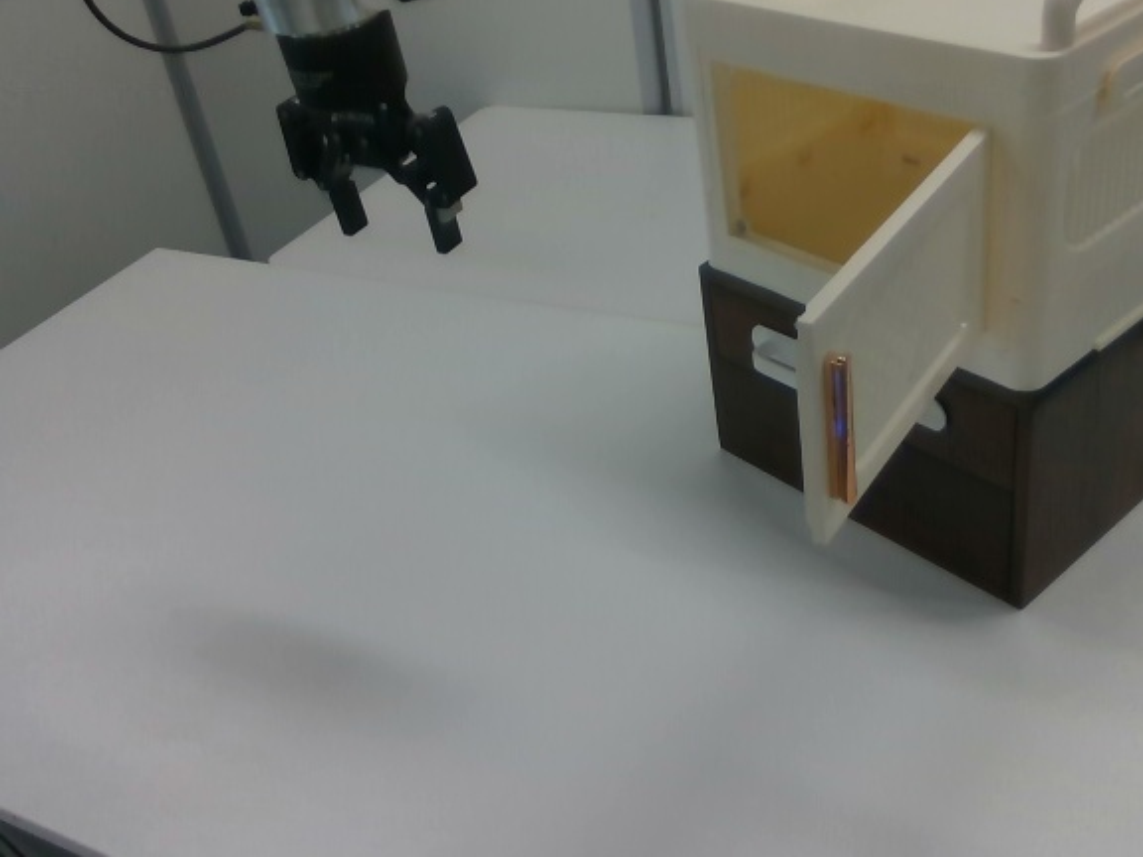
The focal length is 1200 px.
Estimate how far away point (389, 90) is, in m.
0.794
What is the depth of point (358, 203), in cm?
90.0
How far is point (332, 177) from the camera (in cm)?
86.6
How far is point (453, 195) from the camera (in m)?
0.811
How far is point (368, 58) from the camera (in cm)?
77.5
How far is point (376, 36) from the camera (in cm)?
77.5
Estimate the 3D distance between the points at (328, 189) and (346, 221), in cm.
2.8
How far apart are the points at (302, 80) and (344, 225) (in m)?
0.136
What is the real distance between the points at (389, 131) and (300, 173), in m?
0.110
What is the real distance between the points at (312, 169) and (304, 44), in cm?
12.3
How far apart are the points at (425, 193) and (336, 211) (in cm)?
10.2
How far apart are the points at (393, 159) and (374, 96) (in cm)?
4.6
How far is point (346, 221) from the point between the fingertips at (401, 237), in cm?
4.6
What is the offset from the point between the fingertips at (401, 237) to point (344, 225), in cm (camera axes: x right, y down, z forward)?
-4.5, -1.0, 1.0
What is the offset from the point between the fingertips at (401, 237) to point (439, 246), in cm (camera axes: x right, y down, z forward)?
3.3, 1.1, -3.4
